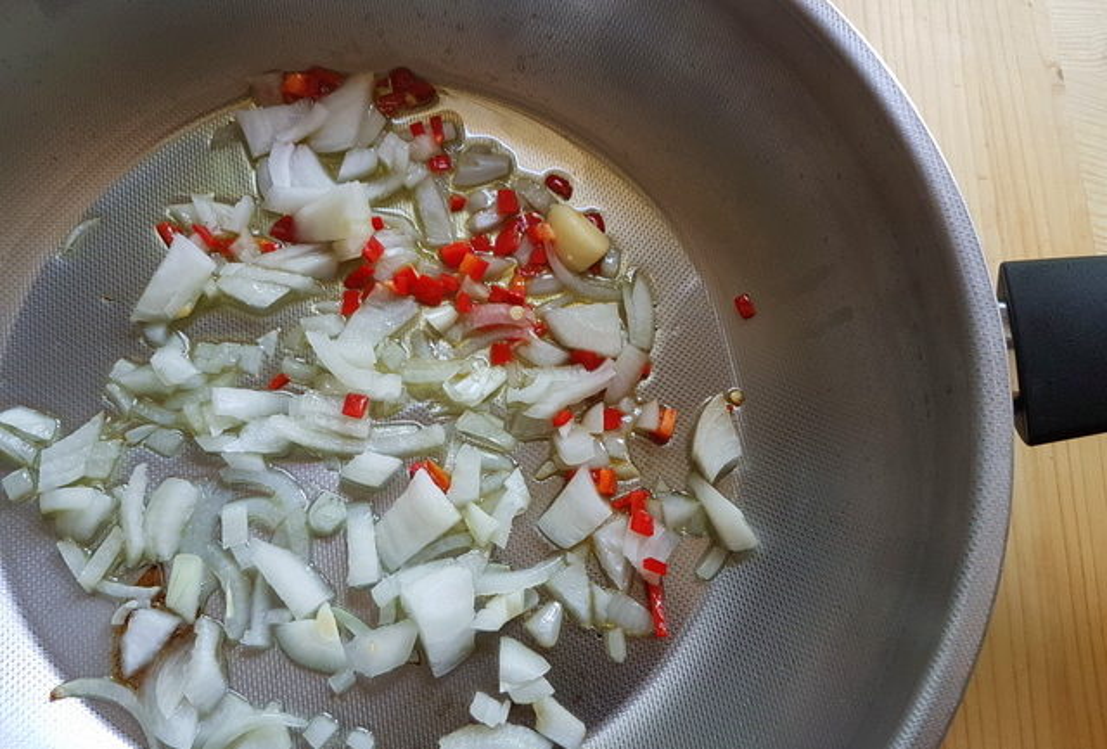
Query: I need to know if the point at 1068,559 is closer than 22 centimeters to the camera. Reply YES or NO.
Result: NO
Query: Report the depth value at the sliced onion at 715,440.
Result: I'd say 39 centimeters.
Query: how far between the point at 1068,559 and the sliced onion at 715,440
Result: Straight line: 9 centimeters.
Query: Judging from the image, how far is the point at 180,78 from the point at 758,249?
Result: Roughly 16 centimeters in a straight line.
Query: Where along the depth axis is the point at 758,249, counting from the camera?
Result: Approximately 40 centimeters.
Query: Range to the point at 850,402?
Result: About 38 centimeters from the camera.
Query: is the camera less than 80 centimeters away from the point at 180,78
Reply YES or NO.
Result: YES
